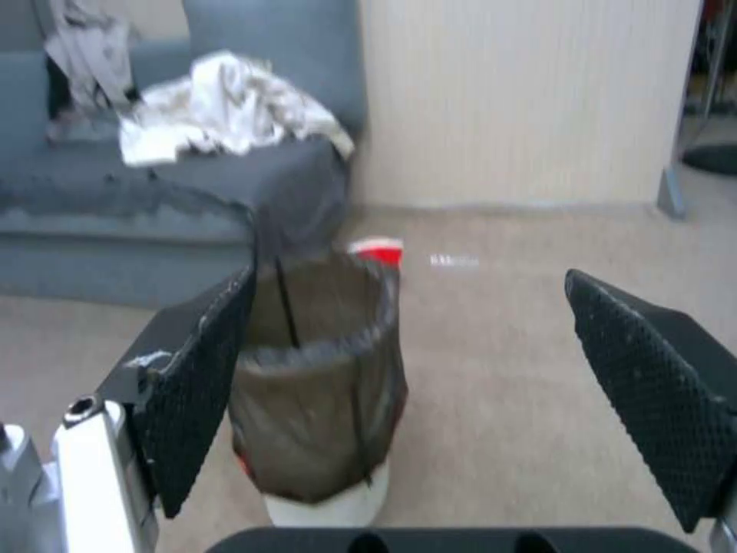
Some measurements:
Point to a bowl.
I don't see any bowl in this image.
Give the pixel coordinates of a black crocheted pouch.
I don't see the black crocheted pouch anywhere in the frame.
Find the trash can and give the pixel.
<319, 384>
